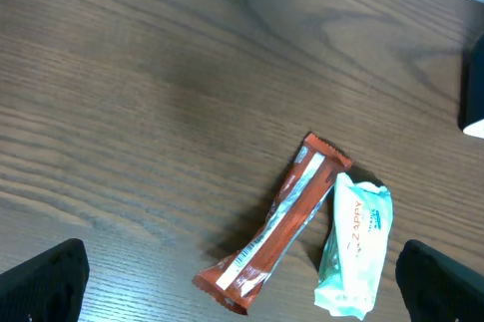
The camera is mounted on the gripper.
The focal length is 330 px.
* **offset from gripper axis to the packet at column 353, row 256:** right by 0.092 m, down by 0.128 m
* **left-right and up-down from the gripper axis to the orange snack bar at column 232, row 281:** left by 0.007 m, down by 0.137 m
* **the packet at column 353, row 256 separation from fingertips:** 0.202 m
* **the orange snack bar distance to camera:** 0.253 m
